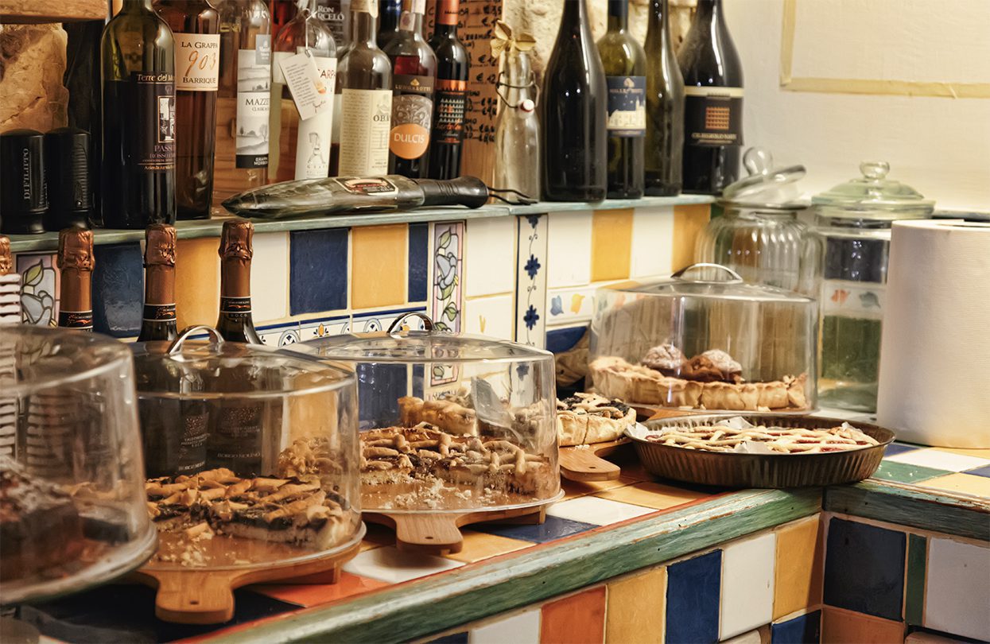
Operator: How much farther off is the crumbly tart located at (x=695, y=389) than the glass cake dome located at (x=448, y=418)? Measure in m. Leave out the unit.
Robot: 0.49
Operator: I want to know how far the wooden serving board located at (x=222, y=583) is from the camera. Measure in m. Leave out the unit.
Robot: 1.93
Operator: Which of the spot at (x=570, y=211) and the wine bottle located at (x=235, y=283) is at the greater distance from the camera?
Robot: spot at (x=570, y=211)
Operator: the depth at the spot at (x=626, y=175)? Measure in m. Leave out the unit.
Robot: 3.07
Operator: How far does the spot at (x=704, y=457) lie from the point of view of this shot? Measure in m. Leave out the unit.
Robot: 2.42
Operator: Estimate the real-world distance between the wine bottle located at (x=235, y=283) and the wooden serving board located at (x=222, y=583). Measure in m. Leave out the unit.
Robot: 0.44
